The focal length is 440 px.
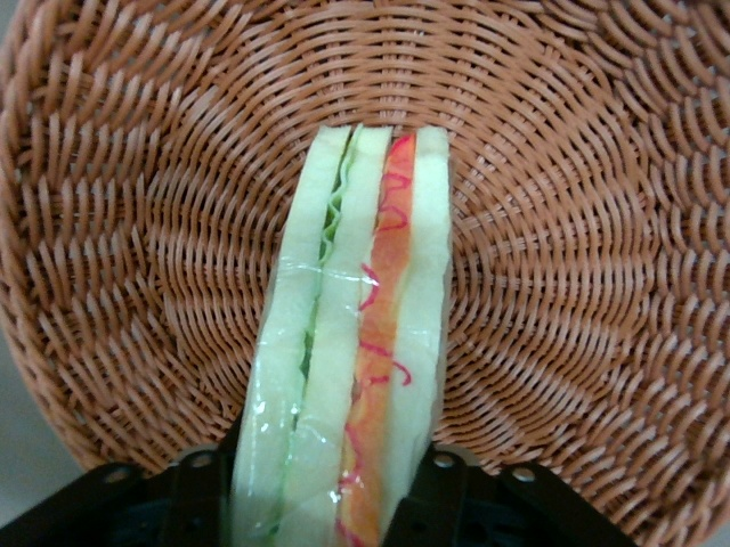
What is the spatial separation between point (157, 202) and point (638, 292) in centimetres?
20.9

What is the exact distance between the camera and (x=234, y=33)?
6.64 inches

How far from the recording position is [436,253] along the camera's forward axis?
0.433 feet

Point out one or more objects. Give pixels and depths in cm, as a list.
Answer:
- sandwich [354,319]: 12.3 cm

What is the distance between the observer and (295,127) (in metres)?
0.180

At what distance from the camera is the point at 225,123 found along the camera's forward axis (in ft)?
0.594

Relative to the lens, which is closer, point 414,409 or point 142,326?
point 414,409

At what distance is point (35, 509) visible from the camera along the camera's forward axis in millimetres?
96

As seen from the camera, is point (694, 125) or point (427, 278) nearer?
point (427, 278)

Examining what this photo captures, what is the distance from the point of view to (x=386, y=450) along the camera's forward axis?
10.9cm

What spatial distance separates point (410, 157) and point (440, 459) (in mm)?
95

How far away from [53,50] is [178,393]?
0.482 ft

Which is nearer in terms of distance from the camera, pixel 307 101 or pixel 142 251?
pixel 307 101

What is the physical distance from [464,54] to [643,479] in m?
0.180

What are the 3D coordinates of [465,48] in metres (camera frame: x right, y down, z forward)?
(0.037, -0.087, 0.165)

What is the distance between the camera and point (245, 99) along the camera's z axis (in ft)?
0.581

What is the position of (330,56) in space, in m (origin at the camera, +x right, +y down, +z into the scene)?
(-0.015, -0.086, 0.169)

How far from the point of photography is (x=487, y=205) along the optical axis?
0.598 ft
